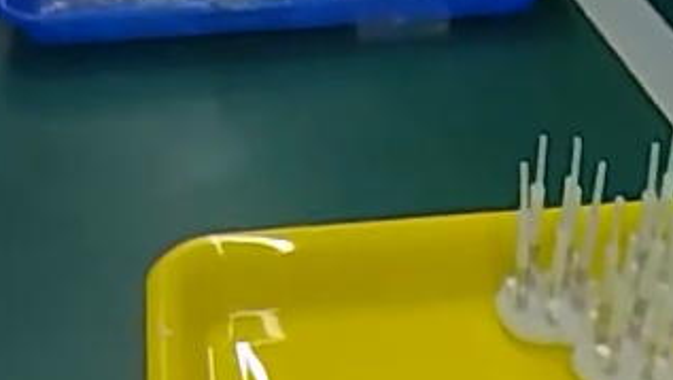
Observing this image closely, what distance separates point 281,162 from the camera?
691 mm

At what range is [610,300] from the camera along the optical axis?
437mm

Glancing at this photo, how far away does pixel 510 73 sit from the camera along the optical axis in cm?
71.0

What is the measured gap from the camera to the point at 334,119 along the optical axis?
27.55 inches

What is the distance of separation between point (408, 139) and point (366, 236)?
229 millimetres

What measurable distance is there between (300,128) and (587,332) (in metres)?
0.279

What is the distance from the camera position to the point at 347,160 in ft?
2.318

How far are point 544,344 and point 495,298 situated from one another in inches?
1.00

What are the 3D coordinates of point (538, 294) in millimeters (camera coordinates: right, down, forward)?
(77, 40, 466)

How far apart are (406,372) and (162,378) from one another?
0.101m

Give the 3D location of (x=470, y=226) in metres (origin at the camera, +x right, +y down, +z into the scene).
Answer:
(0.053, 0.014, 0.482)

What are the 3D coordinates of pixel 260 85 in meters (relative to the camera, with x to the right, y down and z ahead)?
(-0.044, -0.060, 0.687)

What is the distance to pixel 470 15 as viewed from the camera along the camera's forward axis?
716 mm

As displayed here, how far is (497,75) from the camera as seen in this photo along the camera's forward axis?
2.328 ft

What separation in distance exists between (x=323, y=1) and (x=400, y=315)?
0.266 m

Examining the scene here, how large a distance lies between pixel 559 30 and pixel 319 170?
16.7cm

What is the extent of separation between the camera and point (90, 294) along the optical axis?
1.730 ft

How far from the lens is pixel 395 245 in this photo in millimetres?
483
